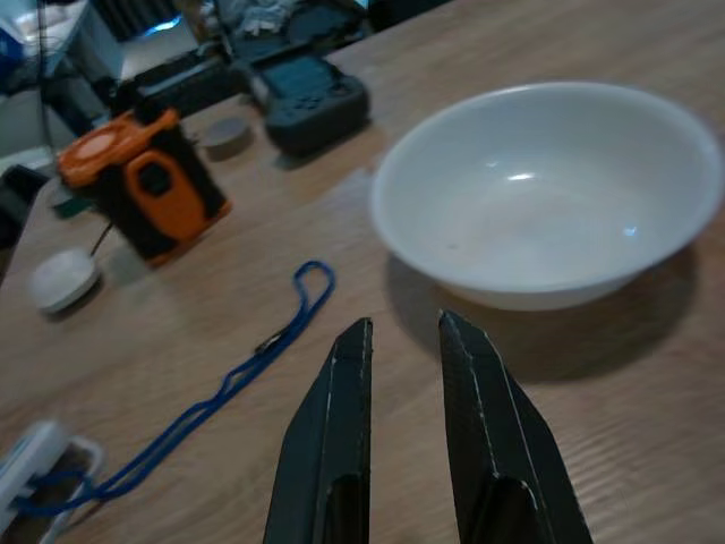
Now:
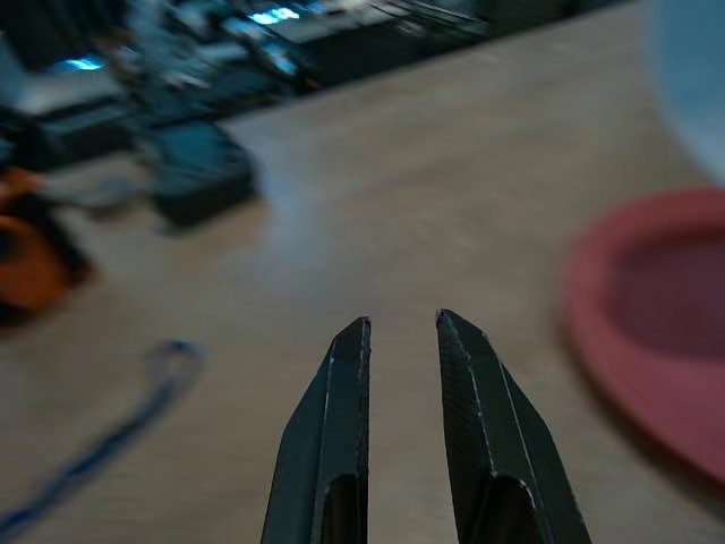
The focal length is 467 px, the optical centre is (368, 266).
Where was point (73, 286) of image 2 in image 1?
[209, 218]
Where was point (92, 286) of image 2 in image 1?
[224, 217]
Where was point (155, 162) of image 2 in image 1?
[265, 97]
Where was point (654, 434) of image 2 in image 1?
out of view
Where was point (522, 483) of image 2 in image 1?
on the gripper
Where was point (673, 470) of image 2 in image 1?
out of view
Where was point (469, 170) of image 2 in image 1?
[592, 74]
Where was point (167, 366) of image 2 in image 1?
[306, 282]
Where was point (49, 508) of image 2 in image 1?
[227, 399]
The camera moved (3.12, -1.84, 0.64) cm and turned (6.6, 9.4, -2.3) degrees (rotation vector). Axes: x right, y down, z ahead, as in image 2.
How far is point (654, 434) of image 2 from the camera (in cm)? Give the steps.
In image 1: out of view, so can't triangulate
Estimated depth ≈ 18.8 cm
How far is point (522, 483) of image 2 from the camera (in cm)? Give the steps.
In image 1: it moves with the camera, so can't triangulate
Estimated depth ≈ 6.3 cm
